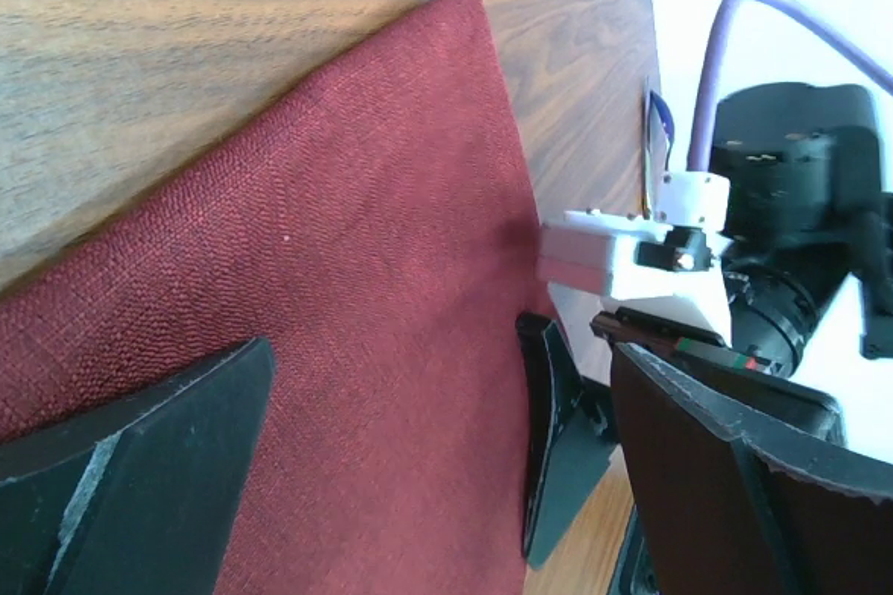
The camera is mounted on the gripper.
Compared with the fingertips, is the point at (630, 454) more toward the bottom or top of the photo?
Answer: Bottom.
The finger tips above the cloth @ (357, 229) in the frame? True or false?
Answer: False.
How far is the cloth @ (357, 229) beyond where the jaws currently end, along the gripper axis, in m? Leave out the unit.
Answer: 0.047
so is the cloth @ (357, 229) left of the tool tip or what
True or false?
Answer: True.
